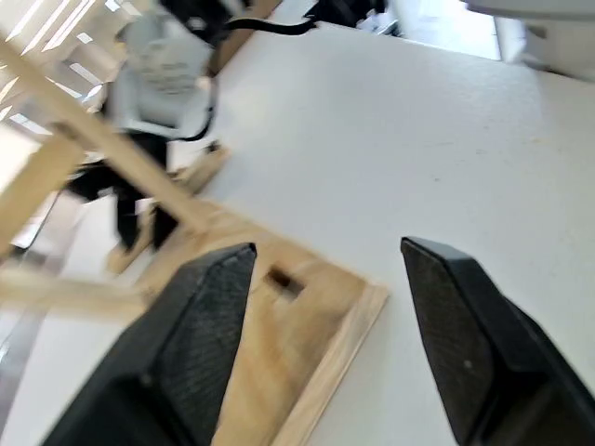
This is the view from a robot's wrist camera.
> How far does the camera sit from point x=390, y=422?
13.5 centimeters
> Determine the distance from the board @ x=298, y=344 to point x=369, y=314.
4.9 centimeters
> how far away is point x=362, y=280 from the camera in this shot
17.8 centimeters
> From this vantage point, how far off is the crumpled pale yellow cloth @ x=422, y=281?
Not in this picture
